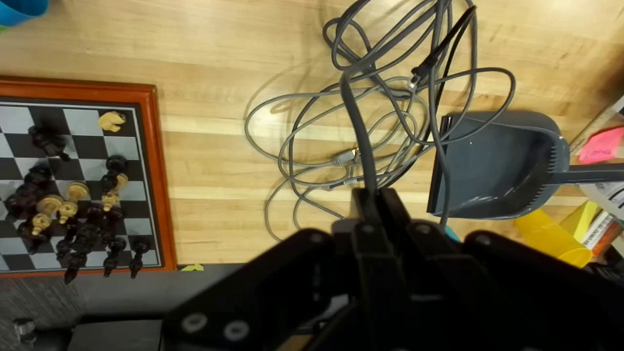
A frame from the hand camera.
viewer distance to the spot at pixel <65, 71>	43.9 cm
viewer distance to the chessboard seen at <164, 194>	55.6 cm
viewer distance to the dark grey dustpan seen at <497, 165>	65.6 cm
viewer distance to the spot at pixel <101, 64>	44.1 cm
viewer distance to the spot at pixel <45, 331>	206.4 cm
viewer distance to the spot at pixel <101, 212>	54.0 cm
